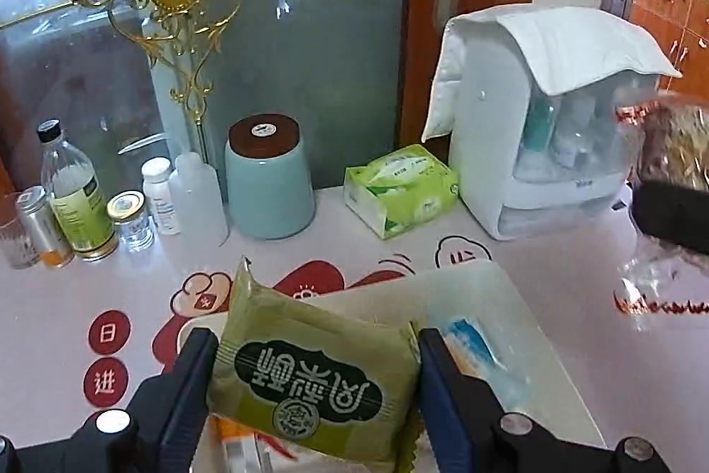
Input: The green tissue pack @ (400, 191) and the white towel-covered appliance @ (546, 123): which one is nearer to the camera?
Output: The white towel-covered appliance.
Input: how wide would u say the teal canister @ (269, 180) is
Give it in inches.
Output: About 4.1 in.
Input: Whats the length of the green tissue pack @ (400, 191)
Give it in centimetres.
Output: About 14.7 cm.
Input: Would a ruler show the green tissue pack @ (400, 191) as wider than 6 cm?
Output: Yes.
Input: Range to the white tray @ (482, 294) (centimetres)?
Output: About 43.1 cm.
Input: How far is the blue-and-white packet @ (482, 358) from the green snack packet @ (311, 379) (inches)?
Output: About 13.2 in.
